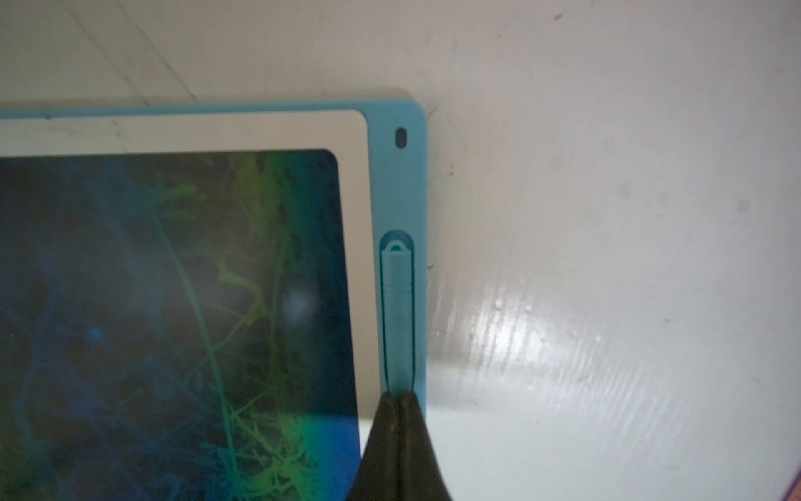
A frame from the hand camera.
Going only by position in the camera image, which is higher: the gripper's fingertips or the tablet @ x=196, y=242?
the tablet @ x=196, y=242
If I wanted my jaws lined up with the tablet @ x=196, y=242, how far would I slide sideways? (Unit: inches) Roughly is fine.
left: 2
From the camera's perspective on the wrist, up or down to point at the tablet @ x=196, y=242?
up
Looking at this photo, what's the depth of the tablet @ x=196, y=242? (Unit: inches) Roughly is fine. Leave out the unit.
3
